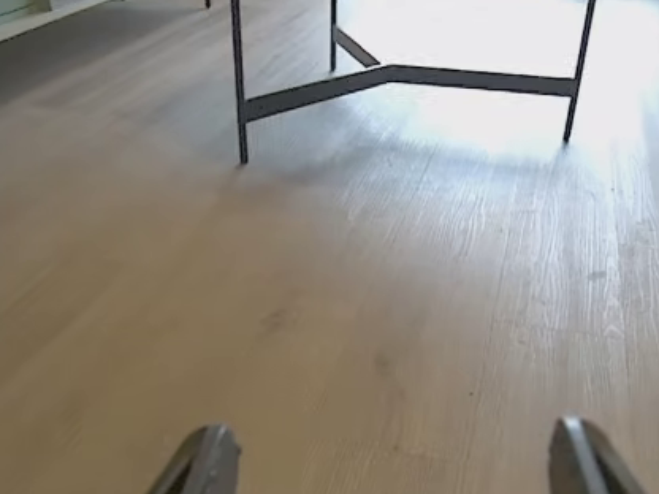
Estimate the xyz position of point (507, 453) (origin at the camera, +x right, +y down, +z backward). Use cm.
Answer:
(19.4, 22.7, -83.6)

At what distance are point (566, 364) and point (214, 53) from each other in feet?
5.216

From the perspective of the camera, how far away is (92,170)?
1532 mm

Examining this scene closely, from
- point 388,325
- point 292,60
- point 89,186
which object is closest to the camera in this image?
point 388,325

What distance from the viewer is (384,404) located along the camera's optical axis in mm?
912

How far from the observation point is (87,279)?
1.179 metres

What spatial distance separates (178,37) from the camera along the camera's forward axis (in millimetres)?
2431

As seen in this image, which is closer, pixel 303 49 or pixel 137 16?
pixel 303 49

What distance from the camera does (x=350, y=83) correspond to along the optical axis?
1693mm

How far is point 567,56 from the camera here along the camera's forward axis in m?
2.298

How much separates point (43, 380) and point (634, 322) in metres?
0.774

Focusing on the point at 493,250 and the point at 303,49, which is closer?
the point at 493,250

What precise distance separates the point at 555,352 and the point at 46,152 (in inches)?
42.42

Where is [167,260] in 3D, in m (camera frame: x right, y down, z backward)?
(-0.244, 0.025, -1.224)

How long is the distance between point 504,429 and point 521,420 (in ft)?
0.096

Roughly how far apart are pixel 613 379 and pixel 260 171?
808mm

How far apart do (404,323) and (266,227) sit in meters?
0.358

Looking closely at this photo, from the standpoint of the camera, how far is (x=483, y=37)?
8.164ft

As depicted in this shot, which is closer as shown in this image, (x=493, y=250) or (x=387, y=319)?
(x=387, y=319)

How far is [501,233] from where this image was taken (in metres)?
1.311

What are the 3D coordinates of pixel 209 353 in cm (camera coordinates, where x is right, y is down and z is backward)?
(-15.0, 13.8, -100.5)

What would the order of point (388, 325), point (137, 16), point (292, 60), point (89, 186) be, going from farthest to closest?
point (137, 16) > point (292, 60) > point (89, 186) > point (388, 325)

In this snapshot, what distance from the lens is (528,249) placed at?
125.8cm
